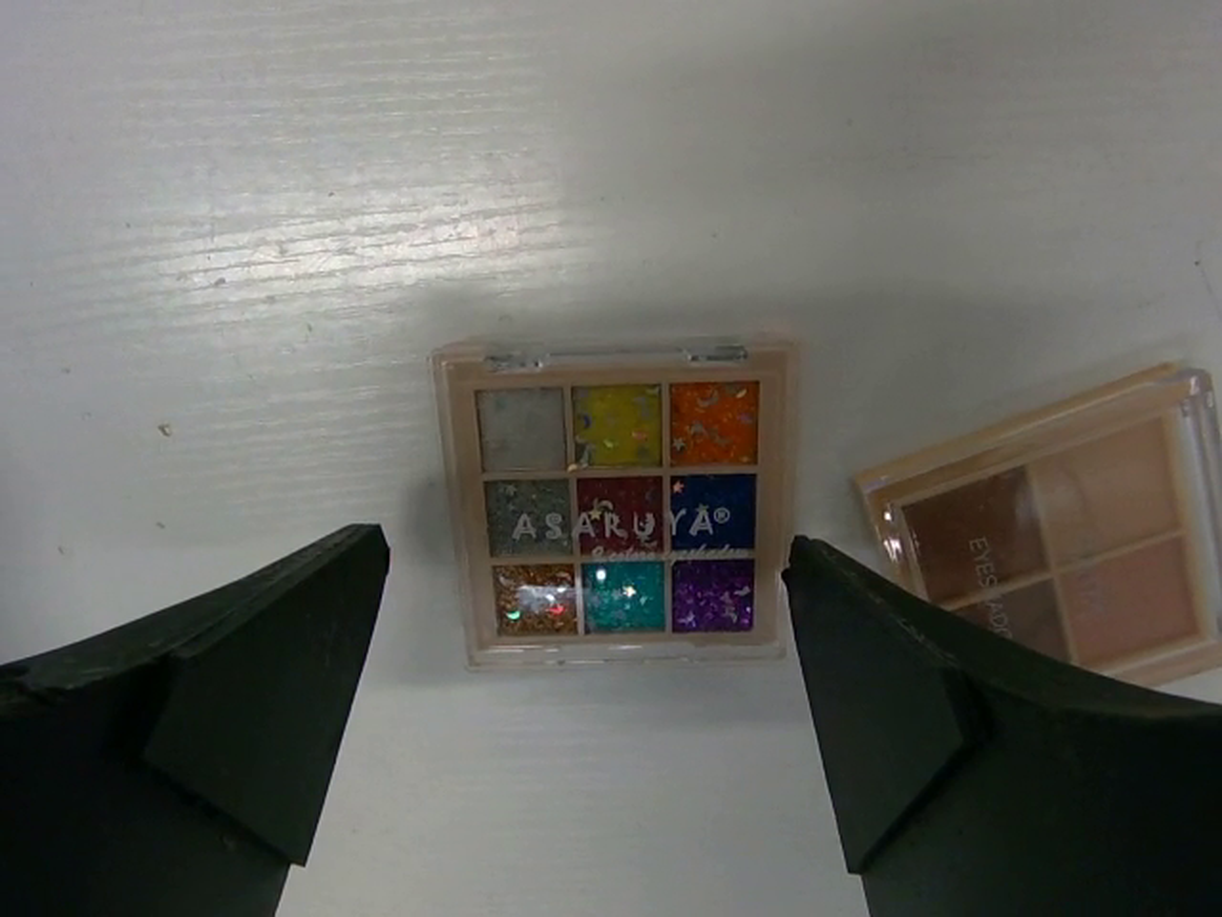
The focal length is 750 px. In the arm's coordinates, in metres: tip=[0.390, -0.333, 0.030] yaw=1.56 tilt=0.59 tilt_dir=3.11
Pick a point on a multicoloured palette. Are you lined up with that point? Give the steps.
Multicoloured palette: at (615, 503)
Where the gripper would land: (582, 531)
Error right in the image ≈ 0.007 m
Error up in the image ≈ 0.007 m
Image right, in the arm's axes = (cos(yaw), sin(yaw)) = (cos(1.56), sin(1.56)) = (0.011, 1.000)
Image up, in the arm's axes = (-sin(yaw), cos(yaw)) = (-1.000, 0.011)
Move = error right × image right + error up × image up = 0.007 × (0.011, 1.000) + 0.007 × (-1.000, 0.011) = (-0.007, 0.007) m
New position = tip + move = (0.390, -0.333) + (-0.007, 0.007) = (0.383, -0.326) m
Distance to move = √((-0.007)² + 0.007²) = 0.010 m
Lined up (within 0.02 m)? 0.010 < 0.02, so yes
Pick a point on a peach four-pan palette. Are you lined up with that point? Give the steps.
Peach four-pan palette: at (1053, 543)
Where the gripper would land: (582, 531)
Error right in the image ≈ 0.100 m
Error up in the image ≈ -0.001 m
Image right, in the arm's axes = (cos(yaw), sin(yaw)) = (cos(1.56), sin(1.56)) = (0.011, 1.000)
Image up, in the arm's axes = (-sin(yaw), cos(yaw)) = (-1.000, 0.011)
Move = error right × image right + error up × image up = 0.100 × (0.011, 1.000) + (-0.001) × (-1.000, 0.011) = (0.002, 0.100) m
New position = tip + move = (0.390, -0.333) + (0.002, 0.100) = (0.392, -0.233) m
Distance to move = √(0.002² + 0.100²) = 0.100 m
Lined up (within 0.02 m)? 0.100 ≥ 0.02, so no
